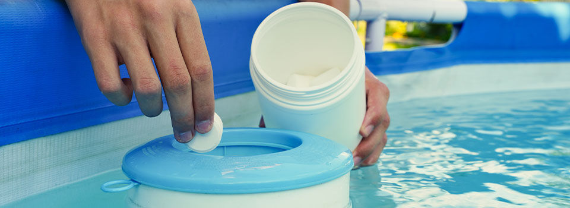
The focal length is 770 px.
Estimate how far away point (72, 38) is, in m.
0.658
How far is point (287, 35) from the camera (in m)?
0.845
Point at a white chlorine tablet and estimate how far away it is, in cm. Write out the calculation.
Position in the image: (208, 138)
Edge pixels: (193, 151), (222, 123)
Apparent span = √((222 - 193)² + (151 - 123)²) = 40 px
Real span ≈ 3.2 cm
Depth = focal length × real span / apparent span = 770 × 3.2 / 40 = 61.6 cm
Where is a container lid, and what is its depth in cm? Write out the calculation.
Position in the image: (240, 162)
Edge pixels: (122, 167), (350, 158)
Apparent span = √((350 - 122)² + (167 - 158)²) = 228 px
Real span ≈ 17.3 cm
Depth = focal length × real span / apparent span = 770 × 17.3 / 228 = 58.4 cm
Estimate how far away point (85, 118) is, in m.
0.689
